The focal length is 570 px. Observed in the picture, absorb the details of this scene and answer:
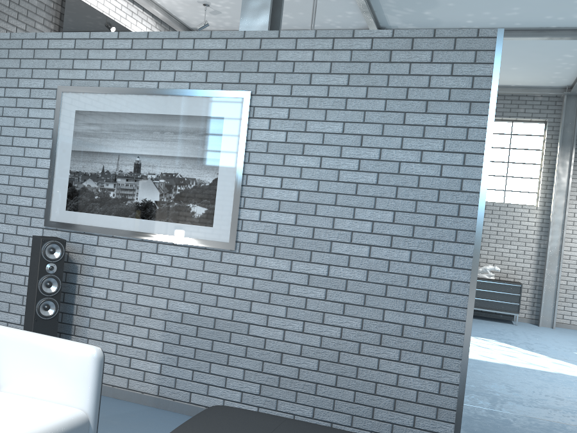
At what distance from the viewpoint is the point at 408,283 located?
3.28 m

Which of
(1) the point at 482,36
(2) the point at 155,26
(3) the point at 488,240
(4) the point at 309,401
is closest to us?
(1) the point at 482,36

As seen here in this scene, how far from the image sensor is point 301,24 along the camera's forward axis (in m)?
7.81

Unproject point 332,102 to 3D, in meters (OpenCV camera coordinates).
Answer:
(0.26, -0.69, 3.45)

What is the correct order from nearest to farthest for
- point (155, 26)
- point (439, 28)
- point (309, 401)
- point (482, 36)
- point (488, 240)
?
point (482, 36), point (309, 401), point (439, 28), point (155, 26), point (488, 240)

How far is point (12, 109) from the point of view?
13.7 ft

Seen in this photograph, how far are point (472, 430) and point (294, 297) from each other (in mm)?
1668

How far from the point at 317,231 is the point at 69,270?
1824 millimetres

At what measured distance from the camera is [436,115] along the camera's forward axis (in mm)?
3266

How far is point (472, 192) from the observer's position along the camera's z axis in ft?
10.5

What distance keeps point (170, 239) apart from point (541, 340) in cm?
642

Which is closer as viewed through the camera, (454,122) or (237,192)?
(454,122)

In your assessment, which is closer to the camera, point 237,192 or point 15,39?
point 237,192

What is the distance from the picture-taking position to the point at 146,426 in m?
3.40

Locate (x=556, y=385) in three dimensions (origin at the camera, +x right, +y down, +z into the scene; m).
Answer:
(2.60, 1.64, 5.53)

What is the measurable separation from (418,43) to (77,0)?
14.5ft

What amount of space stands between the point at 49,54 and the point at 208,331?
7.60ft

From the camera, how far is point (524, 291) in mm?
9837

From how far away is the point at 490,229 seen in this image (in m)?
10.0

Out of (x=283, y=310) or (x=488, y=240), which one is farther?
(x=488, y=240)

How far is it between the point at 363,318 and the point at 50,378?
1720 millimetres

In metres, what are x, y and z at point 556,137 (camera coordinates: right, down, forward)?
(4.55, -1.34, 9.78)

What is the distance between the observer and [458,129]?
10.6ft
